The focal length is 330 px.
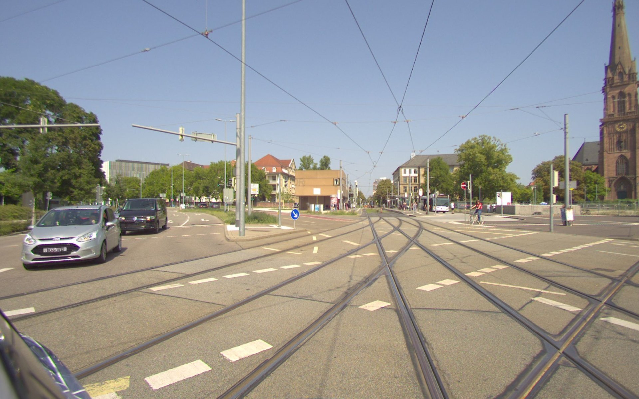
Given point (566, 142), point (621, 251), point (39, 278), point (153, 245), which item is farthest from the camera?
point (566, 142)

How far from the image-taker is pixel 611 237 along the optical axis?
16089mm

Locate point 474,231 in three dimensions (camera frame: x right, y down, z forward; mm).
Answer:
(9461, 1939, 19694)

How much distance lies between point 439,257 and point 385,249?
7.80ft

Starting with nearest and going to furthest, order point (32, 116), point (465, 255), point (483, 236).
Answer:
point (465, 255) < point (483, 236) < point (32, 116)

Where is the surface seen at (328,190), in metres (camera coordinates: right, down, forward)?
(2.72, -1.41, 62.11)

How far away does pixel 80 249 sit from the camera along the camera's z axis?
27.9 ft

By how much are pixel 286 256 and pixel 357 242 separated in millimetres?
4478

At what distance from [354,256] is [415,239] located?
658 centimetres

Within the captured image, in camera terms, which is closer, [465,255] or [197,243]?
[465,255]

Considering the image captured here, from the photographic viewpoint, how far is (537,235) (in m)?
16.9

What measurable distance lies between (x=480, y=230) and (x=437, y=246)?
33.8 feet

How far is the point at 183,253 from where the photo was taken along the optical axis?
11.3 m

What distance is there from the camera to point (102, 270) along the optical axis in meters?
8.36

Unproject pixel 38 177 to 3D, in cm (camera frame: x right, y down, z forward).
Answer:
(-1929, -141, 2319)

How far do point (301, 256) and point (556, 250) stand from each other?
8.78 m

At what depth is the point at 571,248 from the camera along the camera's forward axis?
1187 centimetres

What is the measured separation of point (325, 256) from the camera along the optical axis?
33.5 feet

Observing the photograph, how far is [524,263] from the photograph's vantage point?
880 cm

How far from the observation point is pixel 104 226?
9.58 metres

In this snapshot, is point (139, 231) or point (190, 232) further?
point (190, 232)

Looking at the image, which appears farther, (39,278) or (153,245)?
(153,245)

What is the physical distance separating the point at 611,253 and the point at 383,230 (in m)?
11.9
